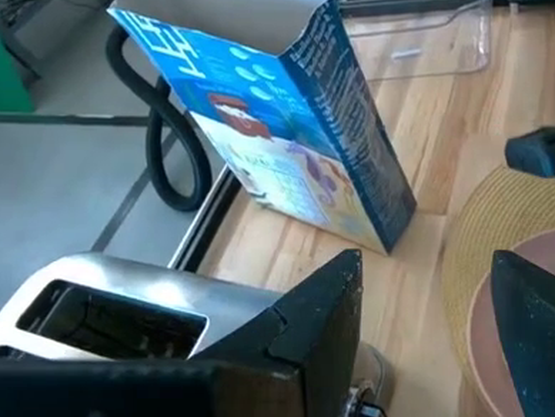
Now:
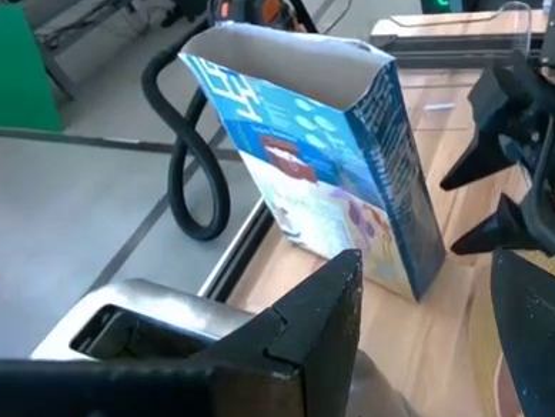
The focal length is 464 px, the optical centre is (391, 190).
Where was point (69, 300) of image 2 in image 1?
hidden
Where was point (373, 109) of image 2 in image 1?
[313, 52]
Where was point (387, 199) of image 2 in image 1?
[341, 149]
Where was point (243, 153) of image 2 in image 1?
[194, 114]
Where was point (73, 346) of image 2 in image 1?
[22, 325]
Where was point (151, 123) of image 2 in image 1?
[124, 96]
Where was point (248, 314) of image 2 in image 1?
[201, 278]
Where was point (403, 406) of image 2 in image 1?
[375, 360]
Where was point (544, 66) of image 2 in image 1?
[512, 2]
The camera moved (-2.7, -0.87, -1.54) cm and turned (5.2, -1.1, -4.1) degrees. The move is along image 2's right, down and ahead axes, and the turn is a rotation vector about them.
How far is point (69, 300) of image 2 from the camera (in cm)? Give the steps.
Match in image 1: hidden, so can't triangulate
Depth by eye ≈ 189.8 cm
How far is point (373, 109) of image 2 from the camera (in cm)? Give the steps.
Match in image 1: (313, 52)
Lens distortion: small
Corrected for the turn = (313, 52) rotated by (-5.2, 1.1, 4.1) degrees = (332, 92)
Shift in x = 332 − 373 = -41 px
Pixels from centre = 332 − 391 = -59 px
Depth = (focal length × move right − pixels from centre × move ahead) / shift = (464 × (-2.7) − (-59) × (-1.54)) / (-41) = (-1252.8 − 90.86) / (-41) = -1343.66 / (-41) = 32.8 cm
